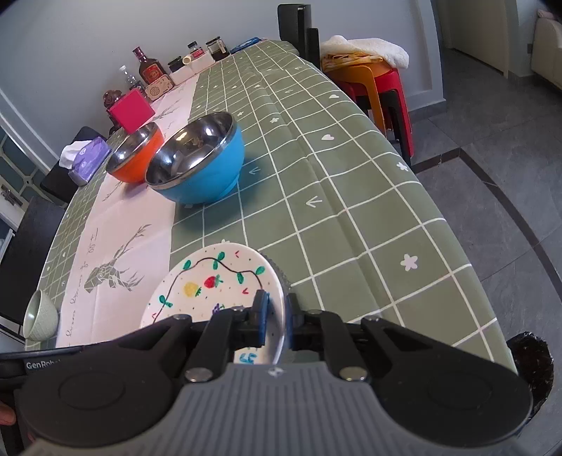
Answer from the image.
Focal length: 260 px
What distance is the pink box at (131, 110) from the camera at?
696 mm.

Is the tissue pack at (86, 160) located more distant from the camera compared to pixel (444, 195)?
No.

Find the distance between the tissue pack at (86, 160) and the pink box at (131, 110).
219 mm.

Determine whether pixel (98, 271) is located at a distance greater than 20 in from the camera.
No.

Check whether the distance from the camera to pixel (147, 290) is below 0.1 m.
No.

